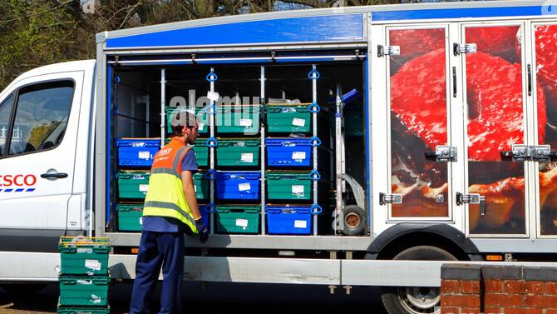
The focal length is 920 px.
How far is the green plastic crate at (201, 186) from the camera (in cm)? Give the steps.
Endpoints: (200, 170), (205, 203)
True span: about 32.5 cm
Apparent span = sqrt((205 - 200)^2 + (203 - 170)^2) = 33 px
Depth = focal length * true span / apparent span = 920 * 32.5 / 33 = 906.1 cm
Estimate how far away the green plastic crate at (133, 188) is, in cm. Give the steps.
Endpoints: (116, 187), (148, 187)
True span: about 31.3 cm
Apparent span = 148 - 116 = 32 px
Depth = focal length * true span / apparent span = 920 * 31.3 / 32 = 899.9 cm
